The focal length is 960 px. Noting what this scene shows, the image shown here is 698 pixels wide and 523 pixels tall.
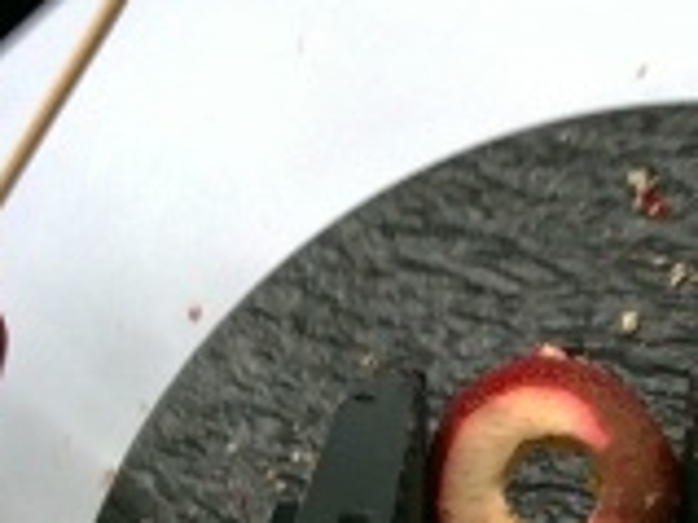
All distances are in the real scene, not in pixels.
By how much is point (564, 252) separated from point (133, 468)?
4.36 inches

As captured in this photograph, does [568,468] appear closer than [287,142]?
Yes

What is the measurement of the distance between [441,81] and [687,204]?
0.119 m

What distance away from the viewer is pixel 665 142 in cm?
21.1

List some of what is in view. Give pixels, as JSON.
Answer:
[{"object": "red fruit ring", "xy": [480, 520]}]

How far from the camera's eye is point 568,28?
0.953 feet

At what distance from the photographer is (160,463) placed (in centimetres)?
22.4

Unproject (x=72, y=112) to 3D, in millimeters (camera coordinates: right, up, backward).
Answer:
(-111, 60, -416)

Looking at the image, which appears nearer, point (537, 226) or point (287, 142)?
point (537, 226)

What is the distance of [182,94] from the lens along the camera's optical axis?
0.380 meters

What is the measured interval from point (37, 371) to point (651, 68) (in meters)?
0.206

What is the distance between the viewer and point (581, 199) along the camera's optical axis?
0.217 m

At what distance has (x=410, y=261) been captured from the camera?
23.1cm

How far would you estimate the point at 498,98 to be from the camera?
0.285 meters

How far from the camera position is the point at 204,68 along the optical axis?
38.5cm

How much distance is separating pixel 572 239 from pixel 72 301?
18.0 cm

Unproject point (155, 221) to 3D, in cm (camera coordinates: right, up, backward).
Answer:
(-6.3, 1.2, -33.3)

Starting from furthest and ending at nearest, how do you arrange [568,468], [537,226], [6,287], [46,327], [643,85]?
1. [6,287]
2. [46,327]
3. [643,85]
4. [537,226]
5. [568,468]
